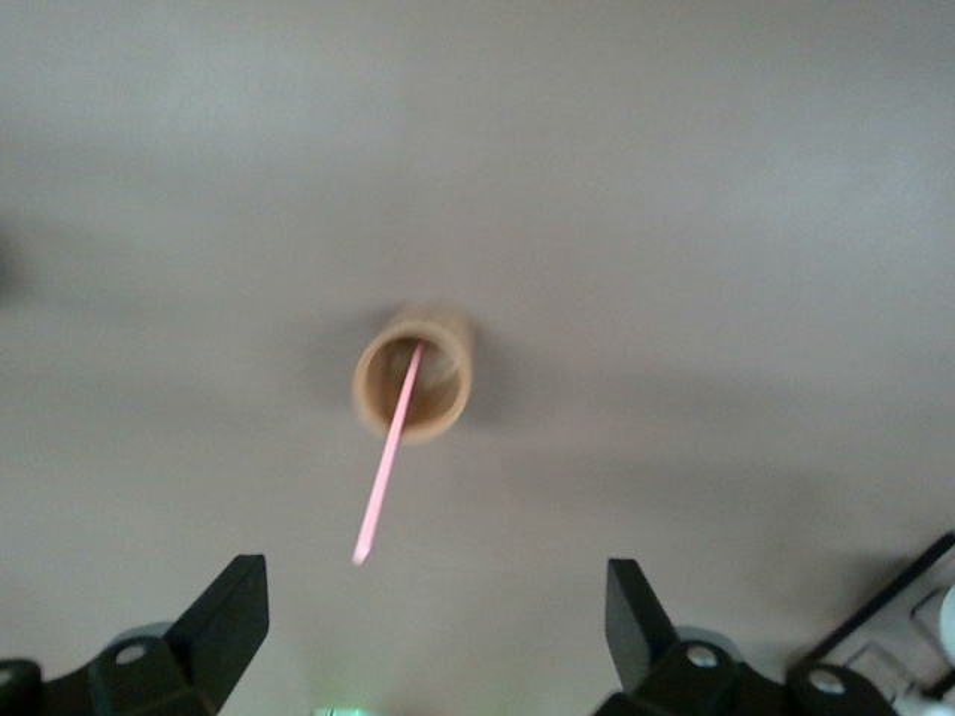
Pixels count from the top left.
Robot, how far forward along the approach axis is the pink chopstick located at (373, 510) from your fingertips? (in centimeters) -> Something like 18.7 cm.
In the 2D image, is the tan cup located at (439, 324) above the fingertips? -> Yes.
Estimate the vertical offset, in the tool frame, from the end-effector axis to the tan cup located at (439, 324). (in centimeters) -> The up/down offset of the tan cup located at (439, 324) from the tool axis, in the gripper's frame, is 5.6 cm up.
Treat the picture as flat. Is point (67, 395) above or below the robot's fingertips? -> In the picture, point (67, 395) is above the robot's fingertips.
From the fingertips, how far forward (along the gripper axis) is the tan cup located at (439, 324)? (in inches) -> About 10.2 in, forward only.
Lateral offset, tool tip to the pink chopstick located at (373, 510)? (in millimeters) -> Roughly 54 mm left.
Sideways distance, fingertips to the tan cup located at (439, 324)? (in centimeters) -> For the tan cup located at (439, 324): 1.7 cm left.
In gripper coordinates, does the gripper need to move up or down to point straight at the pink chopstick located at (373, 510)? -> To aim directly at the pink chopstick located at (373, 510), the end effector must shift, in its own frame, down.
